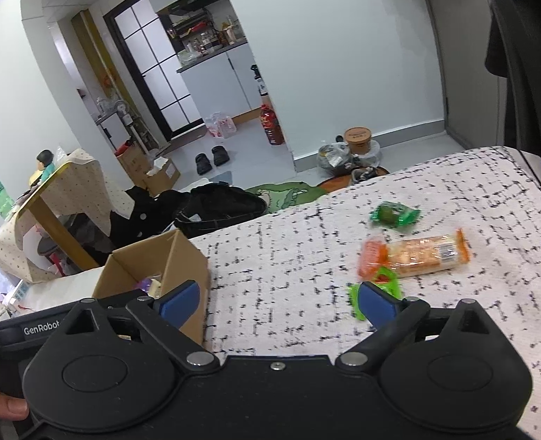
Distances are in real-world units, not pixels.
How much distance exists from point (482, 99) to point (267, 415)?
130.2 cm

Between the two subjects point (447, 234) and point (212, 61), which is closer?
point (447, 234)

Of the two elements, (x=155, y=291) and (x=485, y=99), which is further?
(x=485, y=99)

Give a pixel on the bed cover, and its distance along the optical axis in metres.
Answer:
(288, 255), 0.380 metres

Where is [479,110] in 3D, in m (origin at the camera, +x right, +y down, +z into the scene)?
(0.938, -0.497, 0.825)

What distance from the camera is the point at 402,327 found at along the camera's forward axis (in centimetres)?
6.8

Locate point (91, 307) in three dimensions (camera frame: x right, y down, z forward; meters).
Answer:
(-0.064, 0.031, 0.073)

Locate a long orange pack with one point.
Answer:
(425, 252)

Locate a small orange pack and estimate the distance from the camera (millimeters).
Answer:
[372, 257], 287 millimeters

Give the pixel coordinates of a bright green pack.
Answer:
(388, 280)

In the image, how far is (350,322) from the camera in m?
0.265

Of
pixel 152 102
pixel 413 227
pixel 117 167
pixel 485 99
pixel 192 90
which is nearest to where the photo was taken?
pixel 413 227

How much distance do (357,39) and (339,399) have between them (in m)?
1.341

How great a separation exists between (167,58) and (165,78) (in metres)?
0.246

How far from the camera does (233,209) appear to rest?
112.6 cm

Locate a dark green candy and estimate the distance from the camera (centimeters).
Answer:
(395, 213), 30.7 centimeters

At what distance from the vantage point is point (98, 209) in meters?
1.068

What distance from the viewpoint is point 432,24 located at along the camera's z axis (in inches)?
32.69

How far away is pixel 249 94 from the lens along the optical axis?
7.393 ft

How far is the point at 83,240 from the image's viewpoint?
1318mm

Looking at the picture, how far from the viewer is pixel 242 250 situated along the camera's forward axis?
41.6 centimetres

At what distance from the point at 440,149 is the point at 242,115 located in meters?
1.805
